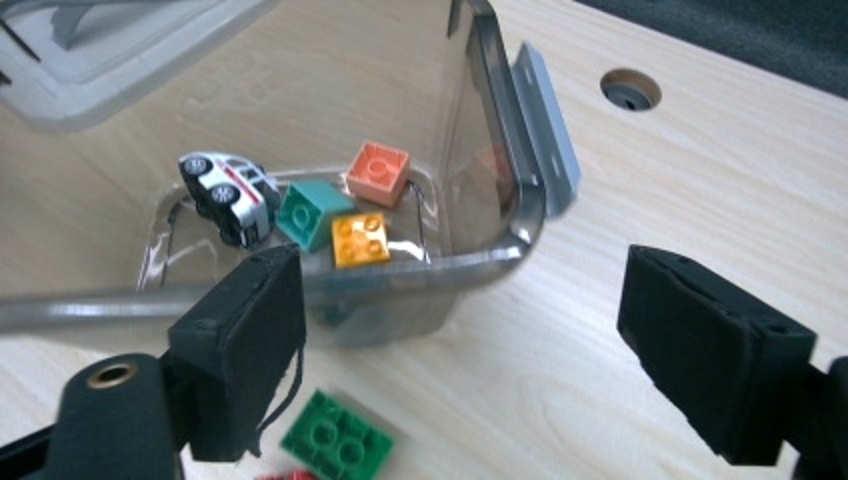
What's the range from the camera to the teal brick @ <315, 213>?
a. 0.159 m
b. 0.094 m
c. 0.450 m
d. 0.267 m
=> d.
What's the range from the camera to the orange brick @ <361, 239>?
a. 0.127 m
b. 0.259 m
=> b.
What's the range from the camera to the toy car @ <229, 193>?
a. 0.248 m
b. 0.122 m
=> a.
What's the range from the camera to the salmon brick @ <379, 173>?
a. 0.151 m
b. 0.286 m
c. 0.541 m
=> b.
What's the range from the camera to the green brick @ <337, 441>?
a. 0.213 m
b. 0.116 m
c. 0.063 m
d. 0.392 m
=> a.
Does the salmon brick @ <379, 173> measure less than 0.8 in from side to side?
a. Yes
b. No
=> b.
